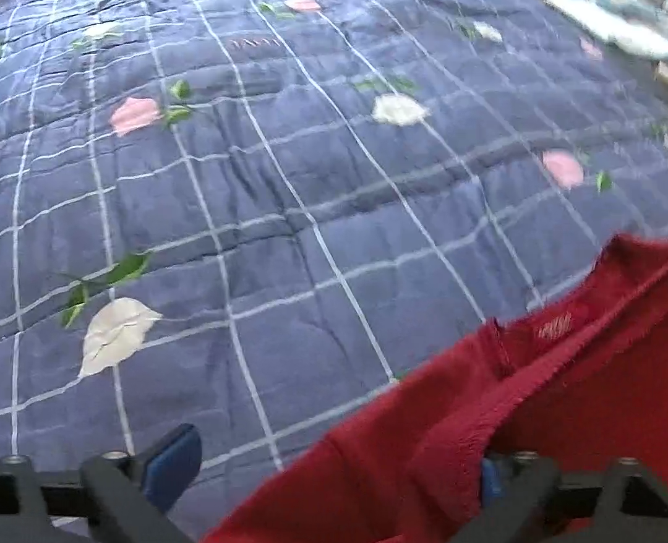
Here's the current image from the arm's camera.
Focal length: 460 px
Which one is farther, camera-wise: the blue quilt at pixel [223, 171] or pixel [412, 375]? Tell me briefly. Probably the blue quilt at pixel [223, 171].
